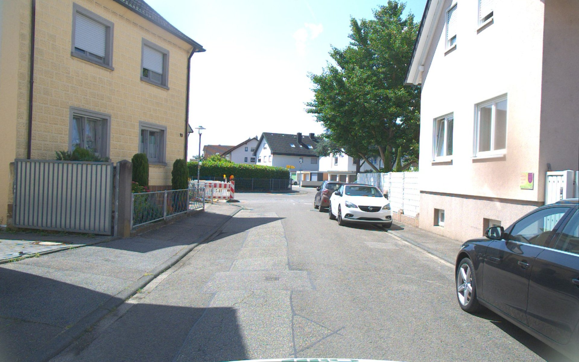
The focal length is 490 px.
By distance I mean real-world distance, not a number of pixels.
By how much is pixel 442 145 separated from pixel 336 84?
10609mm

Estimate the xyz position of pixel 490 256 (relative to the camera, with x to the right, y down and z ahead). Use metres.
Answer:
(2.19, 0.83, 5.44)

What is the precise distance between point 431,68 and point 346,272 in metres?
10.3

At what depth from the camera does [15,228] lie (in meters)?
11.7

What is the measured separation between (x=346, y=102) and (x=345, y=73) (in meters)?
2.95

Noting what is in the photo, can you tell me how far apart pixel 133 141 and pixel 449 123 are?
34.9ft

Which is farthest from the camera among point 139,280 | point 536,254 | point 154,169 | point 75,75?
point 154,169

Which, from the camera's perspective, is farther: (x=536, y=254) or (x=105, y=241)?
(x=105, y=241)

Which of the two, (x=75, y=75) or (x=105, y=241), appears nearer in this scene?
(x=105, y=241)

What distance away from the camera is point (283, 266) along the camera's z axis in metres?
8.38

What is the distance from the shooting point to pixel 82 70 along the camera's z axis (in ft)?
47.7

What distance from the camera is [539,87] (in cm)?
965

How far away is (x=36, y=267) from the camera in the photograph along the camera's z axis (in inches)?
294

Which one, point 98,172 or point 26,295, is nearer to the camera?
point 26,295

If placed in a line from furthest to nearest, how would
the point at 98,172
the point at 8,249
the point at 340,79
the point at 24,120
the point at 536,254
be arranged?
the point at 340,79, the point at 24,120, the point at 98,172, the point at 8,249, the point at 536,254

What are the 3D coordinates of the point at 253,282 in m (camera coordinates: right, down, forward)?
(-0.60, 1.46, 7.15)

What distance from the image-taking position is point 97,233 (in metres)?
11.4

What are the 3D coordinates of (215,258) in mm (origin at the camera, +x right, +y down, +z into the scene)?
(-1541, 1515, 9558)

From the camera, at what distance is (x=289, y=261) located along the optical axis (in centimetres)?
887

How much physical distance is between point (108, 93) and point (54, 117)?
257 cm

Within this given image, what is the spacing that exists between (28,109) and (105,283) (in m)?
7.91

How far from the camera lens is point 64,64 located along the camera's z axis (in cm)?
1380

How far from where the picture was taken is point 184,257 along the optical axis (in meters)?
9.77
